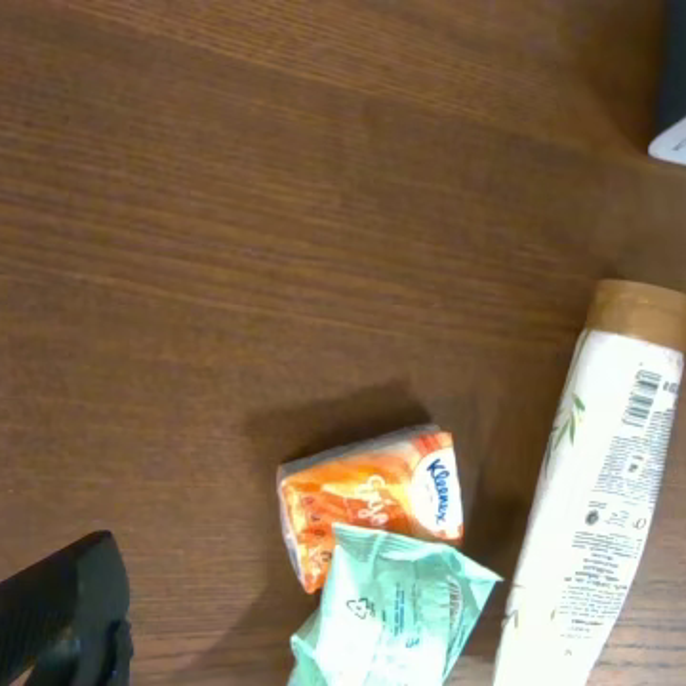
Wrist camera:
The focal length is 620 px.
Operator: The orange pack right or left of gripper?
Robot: left
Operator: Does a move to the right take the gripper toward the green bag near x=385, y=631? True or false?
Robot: false
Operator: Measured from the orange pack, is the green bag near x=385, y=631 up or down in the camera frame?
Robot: down
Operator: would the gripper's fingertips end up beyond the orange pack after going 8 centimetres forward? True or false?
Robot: false
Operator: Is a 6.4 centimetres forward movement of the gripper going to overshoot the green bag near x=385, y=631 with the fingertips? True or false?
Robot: false
